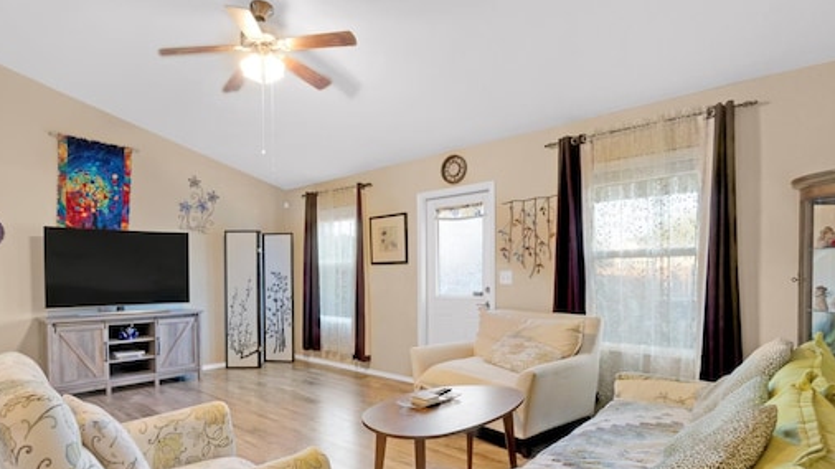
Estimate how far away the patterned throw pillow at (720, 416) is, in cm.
135.2
